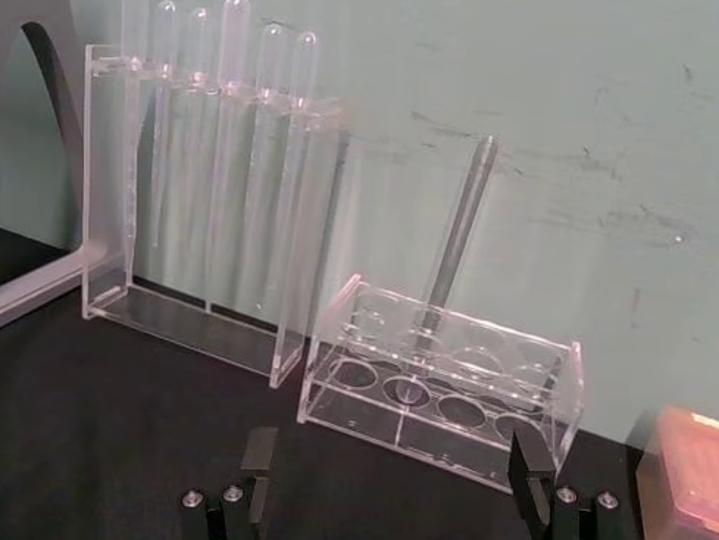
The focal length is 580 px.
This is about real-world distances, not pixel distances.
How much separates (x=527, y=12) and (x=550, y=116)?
61 mm

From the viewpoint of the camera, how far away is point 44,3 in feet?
1.129

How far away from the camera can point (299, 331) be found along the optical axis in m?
0.409

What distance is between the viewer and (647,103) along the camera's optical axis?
1.063 ft

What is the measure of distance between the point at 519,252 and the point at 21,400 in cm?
31.4

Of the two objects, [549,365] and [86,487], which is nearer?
[86,487]

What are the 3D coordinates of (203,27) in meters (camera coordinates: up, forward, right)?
(0.142, 0.337, -0.091)

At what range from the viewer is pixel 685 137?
32.4 centimetres

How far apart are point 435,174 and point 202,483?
0.231m

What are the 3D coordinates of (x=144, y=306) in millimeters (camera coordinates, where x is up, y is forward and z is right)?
(-27, 433, -159)

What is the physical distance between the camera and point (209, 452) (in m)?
0.326

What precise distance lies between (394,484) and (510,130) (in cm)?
22.2

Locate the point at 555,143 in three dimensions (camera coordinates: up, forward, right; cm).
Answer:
(7.7, 34.8, 11.9)

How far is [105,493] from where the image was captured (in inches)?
11.35

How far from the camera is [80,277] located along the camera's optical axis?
0.446 meters

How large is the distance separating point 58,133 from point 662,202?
44.3 centimetres

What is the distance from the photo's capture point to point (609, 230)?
35.6cm

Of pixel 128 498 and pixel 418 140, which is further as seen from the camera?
pixel 418 140

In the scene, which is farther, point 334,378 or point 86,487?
point 334,378

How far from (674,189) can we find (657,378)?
129mm

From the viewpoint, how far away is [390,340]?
42.0 cm
